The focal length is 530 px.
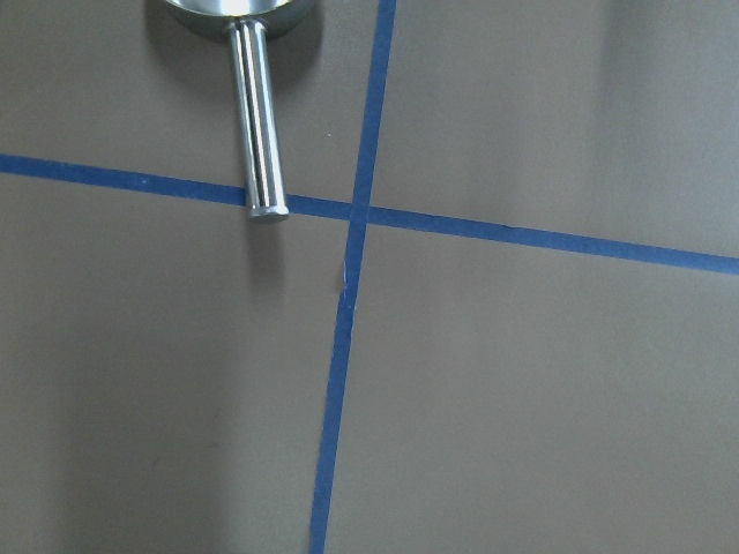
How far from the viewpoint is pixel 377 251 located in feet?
0.988

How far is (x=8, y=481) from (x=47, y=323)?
8.5 centimetres

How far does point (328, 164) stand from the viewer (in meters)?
0.298

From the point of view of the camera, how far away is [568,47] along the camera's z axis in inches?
12.38

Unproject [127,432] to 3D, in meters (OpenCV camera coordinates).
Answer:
(-0.130, 0.084, 0.286)

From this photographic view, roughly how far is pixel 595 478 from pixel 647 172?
0.184m

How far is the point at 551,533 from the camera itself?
0.311 meters

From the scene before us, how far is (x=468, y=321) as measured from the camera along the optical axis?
0.307 m

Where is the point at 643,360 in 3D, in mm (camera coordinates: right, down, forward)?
(163, 51, 318)

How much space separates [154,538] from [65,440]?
0.071m

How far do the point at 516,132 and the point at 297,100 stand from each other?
127 millimetres

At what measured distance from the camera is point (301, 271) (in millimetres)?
297

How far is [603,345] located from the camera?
0.315 metres

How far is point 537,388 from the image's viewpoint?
0.311 metres

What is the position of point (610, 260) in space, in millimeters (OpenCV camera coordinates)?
(142, -9, 316)

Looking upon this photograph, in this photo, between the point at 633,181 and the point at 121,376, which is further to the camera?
the point at 633,181

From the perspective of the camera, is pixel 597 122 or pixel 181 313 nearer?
pixel 181 313

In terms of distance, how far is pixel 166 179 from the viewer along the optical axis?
0.289 metres

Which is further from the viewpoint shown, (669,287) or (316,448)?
(669,287)

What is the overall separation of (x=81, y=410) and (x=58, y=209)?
0.107 m

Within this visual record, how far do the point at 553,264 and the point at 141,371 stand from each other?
0.783 ft
